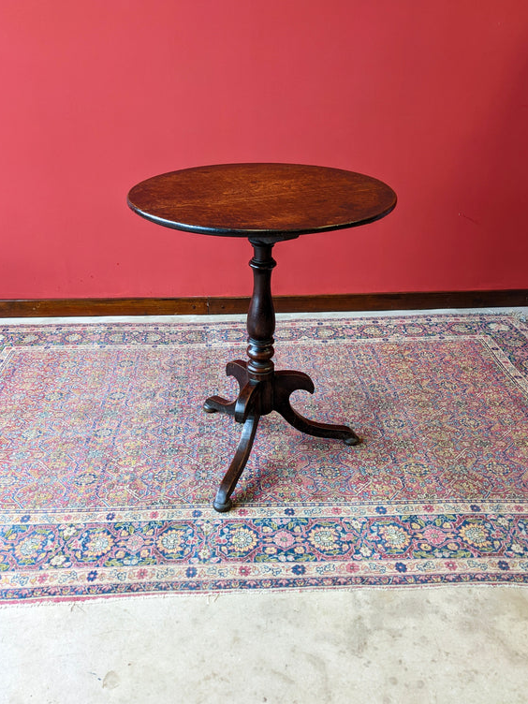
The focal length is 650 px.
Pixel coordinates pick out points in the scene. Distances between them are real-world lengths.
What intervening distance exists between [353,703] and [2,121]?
9.34 ft

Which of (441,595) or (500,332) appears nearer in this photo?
(441,595)

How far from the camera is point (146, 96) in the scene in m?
3.02

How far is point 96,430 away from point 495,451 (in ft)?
4.88

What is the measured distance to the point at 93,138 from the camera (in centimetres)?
308

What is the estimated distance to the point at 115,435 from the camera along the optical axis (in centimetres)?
244

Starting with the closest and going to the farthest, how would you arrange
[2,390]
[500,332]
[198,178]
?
1. [198,178]
2. [2,390]
3. [500,332]

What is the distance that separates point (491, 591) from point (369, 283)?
6.41 ft

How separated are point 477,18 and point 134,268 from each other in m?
2.03

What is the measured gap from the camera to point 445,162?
3209mm

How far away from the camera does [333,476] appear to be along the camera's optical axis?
2.22 meters

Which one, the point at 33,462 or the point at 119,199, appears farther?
the point at 119,199

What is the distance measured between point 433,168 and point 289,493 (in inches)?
75.2

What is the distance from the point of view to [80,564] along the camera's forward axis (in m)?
1.87

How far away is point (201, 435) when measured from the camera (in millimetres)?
2443

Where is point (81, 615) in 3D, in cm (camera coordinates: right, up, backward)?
(-48, -69, -171)

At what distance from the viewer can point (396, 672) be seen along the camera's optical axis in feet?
5.13

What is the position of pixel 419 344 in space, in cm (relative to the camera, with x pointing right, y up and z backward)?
(75, 3, -312)

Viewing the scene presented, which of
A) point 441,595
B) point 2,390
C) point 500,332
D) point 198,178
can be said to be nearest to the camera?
point 441,595

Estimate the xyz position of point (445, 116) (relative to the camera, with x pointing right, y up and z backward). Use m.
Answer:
(0.88, 1.15, -3.12)

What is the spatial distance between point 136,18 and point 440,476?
2351 millimetres

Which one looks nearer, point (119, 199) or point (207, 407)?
point (207, 407)

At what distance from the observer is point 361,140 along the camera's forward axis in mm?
3144
